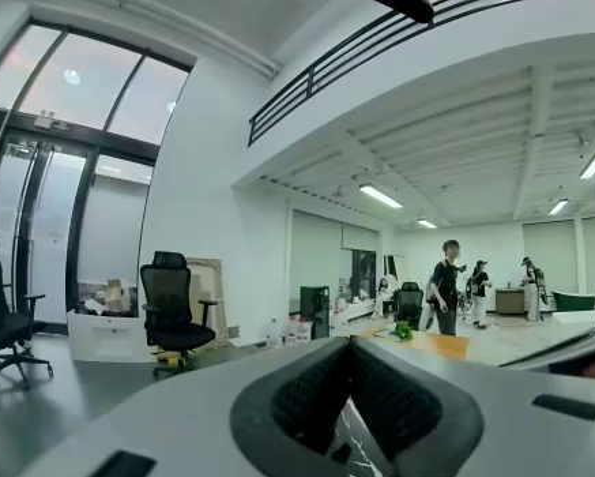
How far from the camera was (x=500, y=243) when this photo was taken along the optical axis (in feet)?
13.040

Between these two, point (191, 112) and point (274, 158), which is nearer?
point (274, 158)

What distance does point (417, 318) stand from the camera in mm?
3203

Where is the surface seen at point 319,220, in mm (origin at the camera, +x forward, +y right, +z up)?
(4889, 507, 440)

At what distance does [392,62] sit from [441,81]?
0.448 m

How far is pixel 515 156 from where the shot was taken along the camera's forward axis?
5.452ft

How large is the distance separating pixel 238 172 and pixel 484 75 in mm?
3234

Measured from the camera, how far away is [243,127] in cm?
360.3

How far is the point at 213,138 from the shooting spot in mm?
3285

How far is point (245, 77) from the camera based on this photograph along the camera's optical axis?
3596 millimetres

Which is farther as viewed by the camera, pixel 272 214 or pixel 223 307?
pixel 272 214

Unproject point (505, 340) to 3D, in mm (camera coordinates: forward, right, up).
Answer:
(2355, 3742, -1989)

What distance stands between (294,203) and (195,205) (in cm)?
188.6

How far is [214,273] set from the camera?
3.146 meters

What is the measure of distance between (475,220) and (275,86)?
599.9cm

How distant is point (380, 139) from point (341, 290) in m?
3.995

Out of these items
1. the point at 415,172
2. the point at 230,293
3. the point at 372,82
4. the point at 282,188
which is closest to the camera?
the point at 372,82

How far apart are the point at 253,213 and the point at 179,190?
126.2 centimetres

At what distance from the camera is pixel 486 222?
4.309m

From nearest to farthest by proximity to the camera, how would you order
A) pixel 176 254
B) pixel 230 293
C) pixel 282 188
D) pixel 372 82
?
pixel 372 82
pixel 176 254
pixel 230 293
pixel 282 188

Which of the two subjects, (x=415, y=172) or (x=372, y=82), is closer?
(x=372, y=82)

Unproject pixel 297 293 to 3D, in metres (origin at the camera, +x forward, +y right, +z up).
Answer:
(4.305, -0.022, -1.158)

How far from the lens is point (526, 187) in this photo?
2.061 metres
